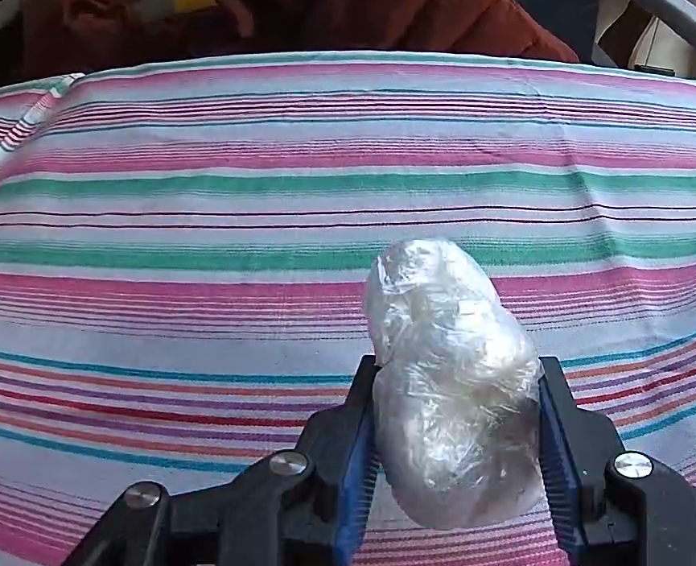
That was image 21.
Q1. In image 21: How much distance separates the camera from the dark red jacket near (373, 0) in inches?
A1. Close to 16.0 inches.

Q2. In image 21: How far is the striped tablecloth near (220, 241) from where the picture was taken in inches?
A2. 7.7 inches or so.

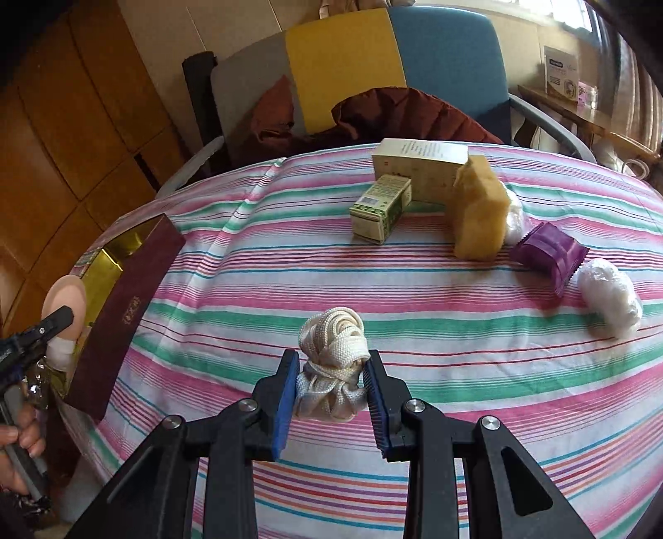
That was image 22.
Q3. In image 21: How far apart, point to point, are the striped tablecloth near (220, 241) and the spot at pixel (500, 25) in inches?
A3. I'd say 13.5 inches.

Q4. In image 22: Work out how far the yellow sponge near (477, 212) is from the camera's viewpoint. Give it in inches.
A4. 5.9 inches from the camera.

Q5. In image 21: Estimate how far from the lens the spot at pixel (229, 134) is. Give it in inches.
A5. 9.6 inches.

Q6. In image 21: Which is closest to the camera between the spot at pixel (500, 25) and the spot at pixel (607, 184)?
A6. That's the spot at pixel (607, 184).

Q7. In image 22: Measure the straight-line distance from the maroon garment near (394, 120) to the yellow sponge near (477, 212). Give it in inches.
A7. Best guess: 16.4 inches.

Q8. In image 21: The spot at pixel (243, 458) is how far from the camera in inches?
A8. Around 5.4 inches.

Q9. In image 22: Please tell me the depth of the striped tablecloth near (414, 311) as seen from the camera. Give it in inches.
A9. About 6.7 inches from the camera.

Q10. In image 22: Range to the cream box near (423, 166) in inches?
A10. 8.3 inches or so.

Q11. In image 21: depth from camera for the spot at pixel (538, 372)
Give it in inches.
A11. 3.8 inches or so.

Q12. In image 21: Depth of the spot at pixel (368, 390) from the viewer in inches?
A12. 4.0 inches or so.

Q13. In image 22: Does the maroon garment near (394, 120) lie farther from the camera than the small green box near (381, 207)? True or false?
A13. true

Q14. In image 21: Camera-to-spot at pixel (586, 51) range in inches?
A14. That's 29.1 inches.

